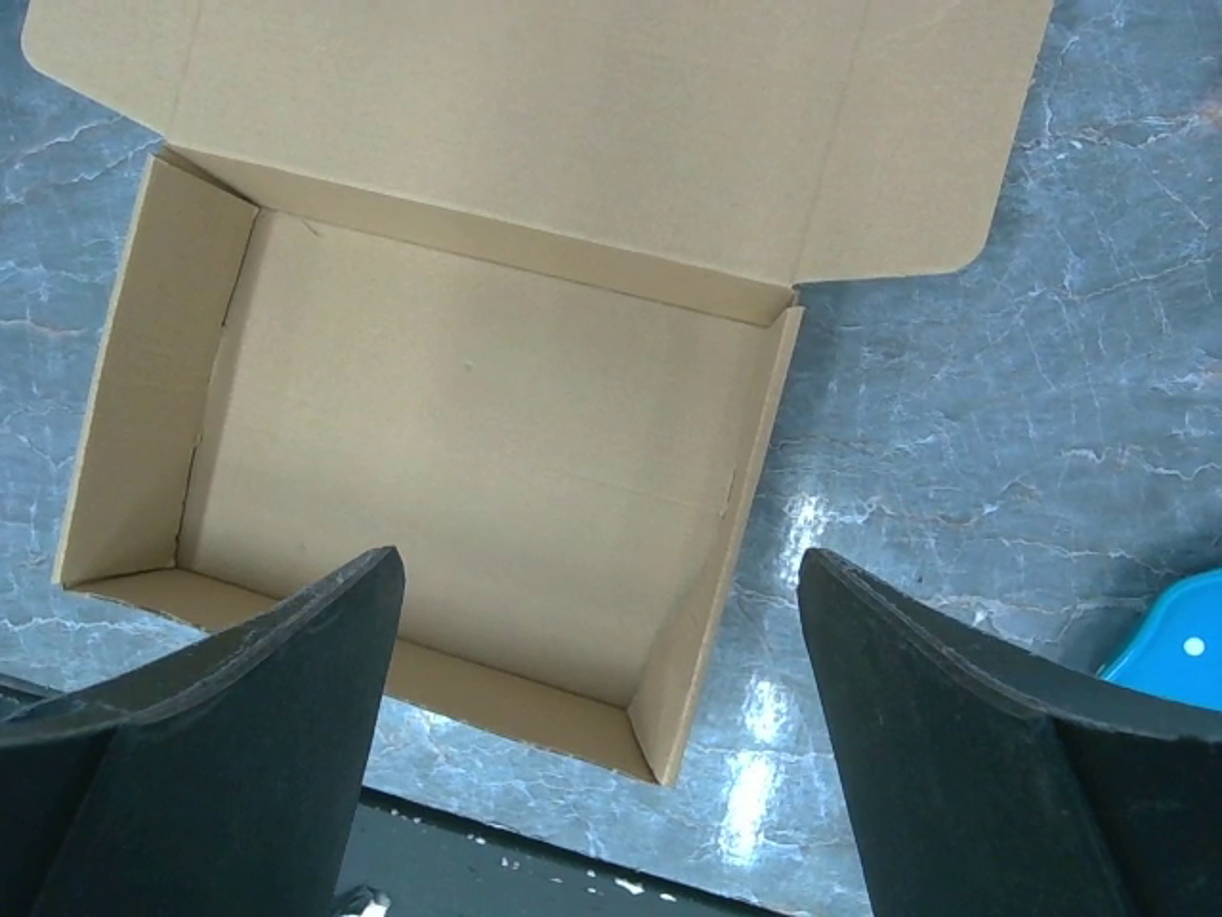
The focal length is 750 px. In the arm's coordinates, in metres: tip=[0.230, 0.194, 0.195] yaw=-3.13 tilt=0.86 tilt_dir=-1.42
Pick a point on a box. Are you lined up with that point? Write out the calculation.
Box: at (464, 262)
Going straight down, the gripper lands at: (670, 502)
Gap right in the image ≈ -0.092 m
Gap up in the image ≈ 0.108 m
Image right, in the arm's axes = (cos(yaw), sin(yaw)) = (cos(-3.13), sin(-3.13)) = (-1.000, -0.012)
Image up, in the arm's axes = (-sin(yaw), cos(yaw)) = (0.012, -1.000)
Move = gap right × image right + gap up × image up = -0.092 × (-1.000, -0.012) + 0.108 × (0.012, -1.000) = (0.093, -0.107) m
New position = tip + move = (0.230, 0.194) + (0.093, -0.107) = (0.323, 0.087) m
Length of the move = √(0.093² + (-0.107)²) = 0.142 m
Lined up (within 0.02 m)? 0.142 ≥ 0.02, so no
